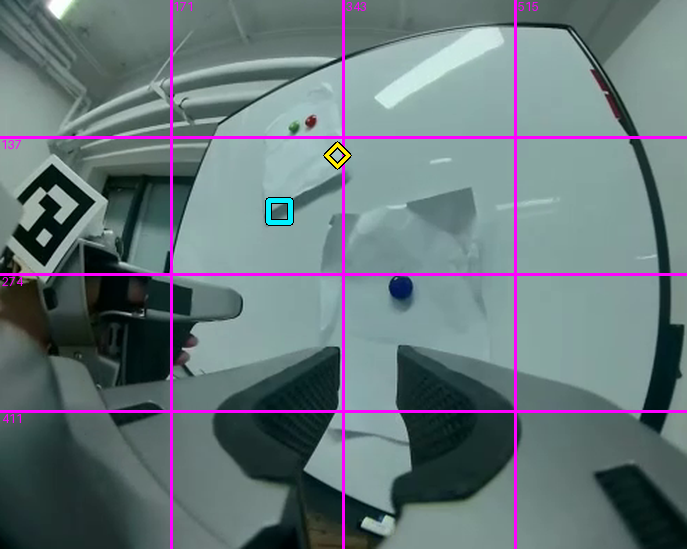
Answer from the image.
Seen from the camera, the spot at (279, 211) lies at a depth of 38.5 centimeters.
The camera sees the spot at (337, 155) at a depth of 32.0 centimeters.
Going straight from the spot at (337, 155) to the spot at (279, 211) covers 15.2 centimeters.
